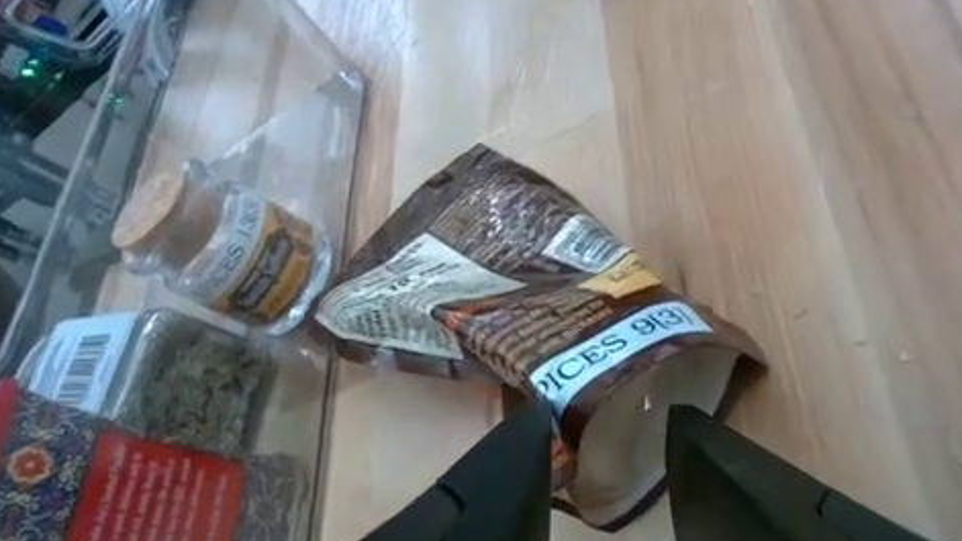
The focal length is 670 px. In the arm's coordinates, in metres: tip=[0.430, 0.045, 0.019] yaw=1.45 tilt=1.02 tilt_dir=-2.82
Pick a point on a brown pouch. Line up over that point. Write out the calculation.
Brown pouch: at (532, 335)
Where the gripper would land: (615, 432)
Error right in the image ≈ -0.017 m
Error up in the image ≈ 0.022 m
Image right, in the arm's axes = (cos(yaw), sin(yaw)) = (cos(1.45), sin(1.45)) = (0.121, 0.993)
Image up, in the arm's axes = (-sin(yaw), cos(yaw)) = (-0.993, 0.121)
Move = error right × image right + error up × image up = -0.017 × (0.121, 0.993) + 0.022 × (-0.993, 0.121) = (-0.024, -0.014) m
Goal = tip + move = (0.430, 0.045) + (-0.024, -0.014) = (0.406, 0.031) m
Length of the move = √((-0.024)² + (-0.014)²) = 0.028 m
Already lined up (within 0.02 m)? 0.028 ≥ 0.02, so no
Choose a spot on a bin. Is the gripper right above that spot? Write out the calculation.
Bin: at (338, 152)
Where the gripper would land: (615, 432)
Error right in the image ≈ -0.129 m
Error up in the image ≈ 0.148 m
Image right, in the arm's axes = (cos(yaw), sin(yaw)) = (cos(1.45), sin(1.45)) = (0.121, 0.993)
Image up, in the arm's axes = (-sin(yaw), cos(yaw)) = (-0.993, 0.121)
Move = error right × image right + error up × image up = -0.129 × (0.121, 0.993) + 0.148 × (-0.993, 0.121) = (-0.163, -0.110) m
Goal = tip + move = (0.430, 0.045) + (-0.163, -0.110) = (0.267, -0.065) m
Length of the move = √((-0.163)² + (-0.110)²) = 0.197 m
Lined up (within 0.02 m)? 0.197 ≥ 0.02, so no
